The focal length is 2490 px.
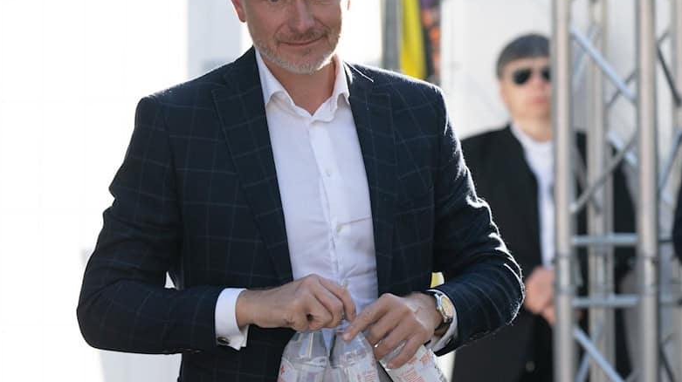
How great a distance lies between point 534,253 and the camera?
895 centimetres

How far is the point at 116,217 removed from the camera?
3.59 meters

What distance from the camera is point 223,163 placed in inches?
144

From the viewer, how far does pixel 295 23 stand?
3.65m

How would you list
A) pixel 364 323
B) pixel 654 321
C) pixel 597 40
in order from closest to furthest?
1. pixel 364 323
2. pixel 654 321
3. pixel 597 40

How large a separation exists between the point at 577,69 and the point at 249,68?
5380 millimetres

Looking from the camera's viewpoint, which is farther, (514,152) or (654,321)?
(514,152)

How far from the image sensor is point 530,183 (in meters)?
9.03

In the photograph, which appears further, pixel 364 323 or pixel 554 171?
pixel 554 171

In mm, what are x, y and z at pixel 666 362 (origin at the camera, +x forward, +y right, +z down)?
(7828, 1021, 538)

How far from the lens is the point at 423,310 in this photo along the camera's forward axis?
3528 millimetres

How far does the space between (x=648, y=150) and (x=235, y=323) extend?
12.9ft

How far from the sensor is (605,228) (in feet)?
28.1

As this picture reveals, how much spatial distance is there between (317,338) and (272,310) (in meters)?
0.21

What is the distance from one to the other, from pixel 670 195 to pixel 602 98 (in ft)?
1.34

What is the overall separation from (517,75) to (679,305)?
180cm

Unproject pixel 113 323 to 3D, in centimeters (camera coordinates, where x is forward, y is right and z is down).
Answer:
(354, -32, 19)

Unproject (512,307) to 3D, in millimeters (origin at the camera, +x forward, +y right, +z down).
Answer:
(3901, 268, 182)

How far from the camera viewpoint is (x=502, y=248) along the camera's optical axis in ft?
13.0

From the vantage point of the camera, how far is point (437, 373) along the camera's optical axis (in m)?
3.61

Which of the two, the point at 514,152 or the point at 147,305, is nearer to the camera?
the point at 147,305

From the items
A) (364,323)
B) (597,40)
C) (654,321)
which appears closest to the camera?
(364,323)

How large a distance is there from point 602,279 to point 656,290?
2.98 feet
